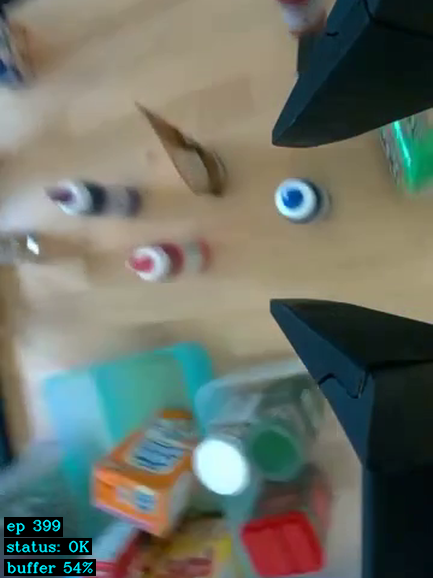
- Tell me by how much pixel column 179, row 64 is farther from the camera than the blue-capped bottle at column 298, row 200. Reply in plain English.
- Depth difference is 12.1 cm.
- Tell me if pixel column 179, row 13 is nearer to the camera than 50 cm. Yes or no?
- Yes.
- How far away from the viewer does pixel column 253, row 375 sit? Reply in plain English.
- Close to 38.8 cm.
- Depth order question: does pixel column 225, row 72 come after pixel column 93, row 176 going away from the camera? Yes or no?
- No.
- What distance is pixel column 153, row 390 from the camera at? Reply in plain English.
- Close to 46.5 cm.
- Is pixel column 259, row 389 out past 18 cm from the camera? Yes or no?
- Yes.
